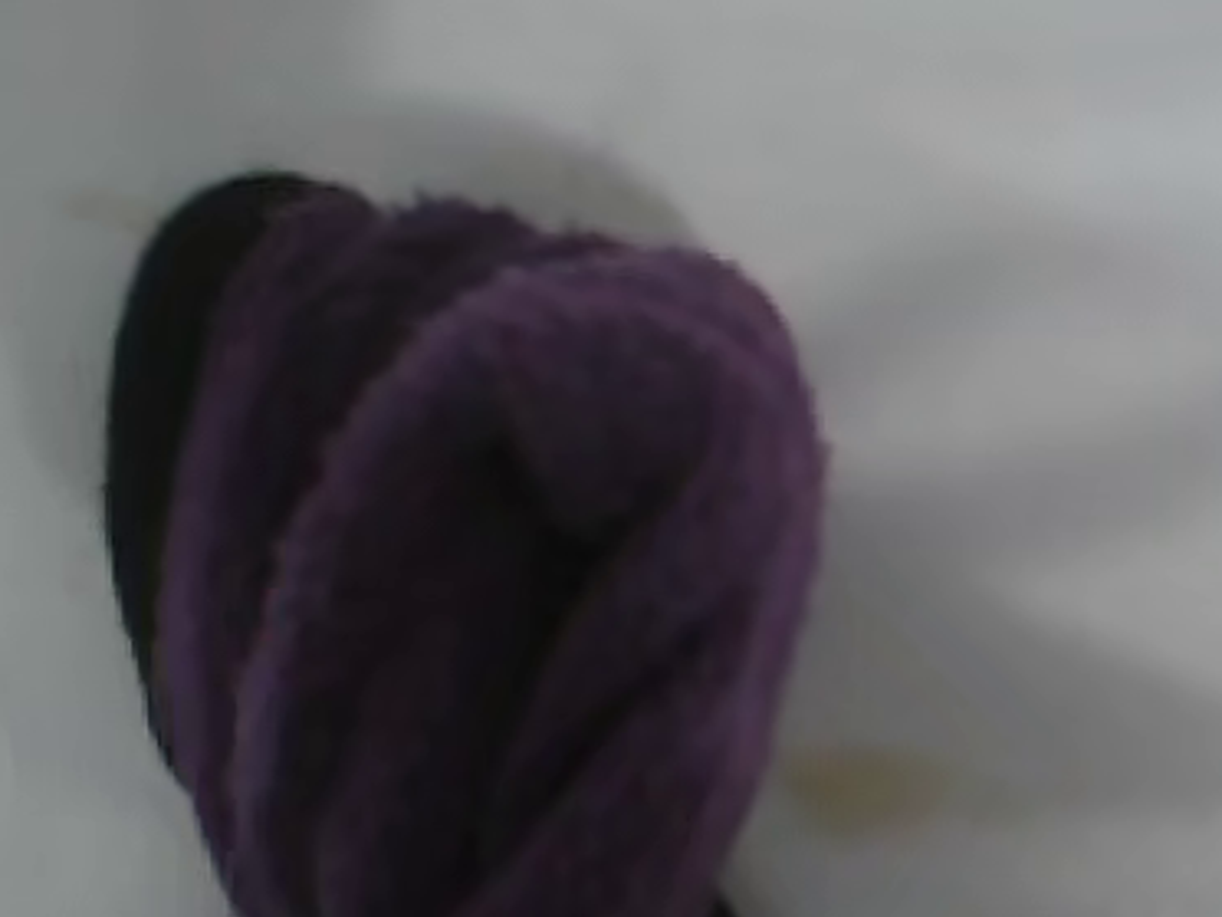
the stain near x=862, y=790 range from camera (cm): 12.7
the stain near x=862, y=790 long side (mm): 12
